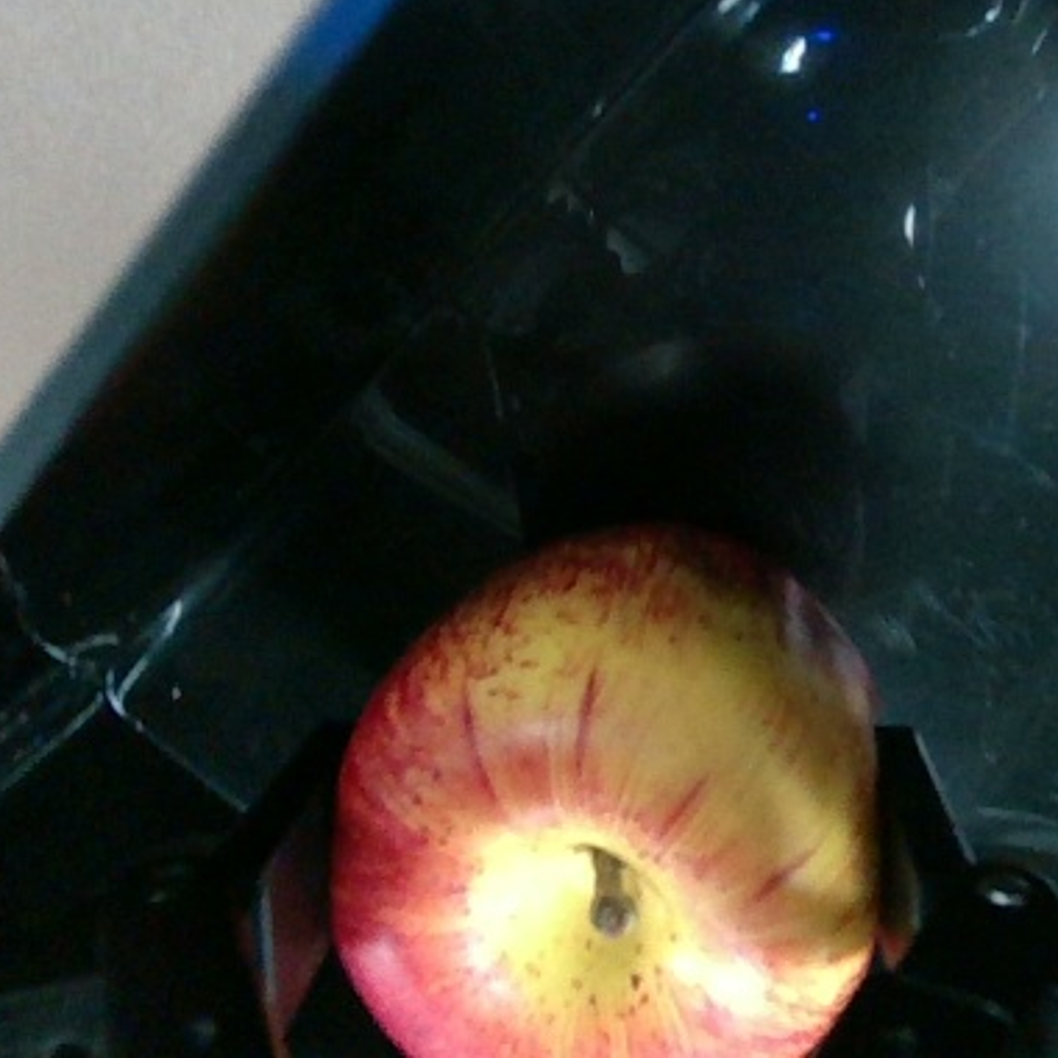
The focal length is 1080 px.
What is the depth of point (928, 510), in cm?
17.7
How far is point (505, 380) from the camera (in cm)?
17.8
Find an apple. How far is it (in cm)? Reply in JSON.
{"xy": [605, 811], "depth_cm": 12.1}
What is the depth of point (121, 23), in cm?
16.6
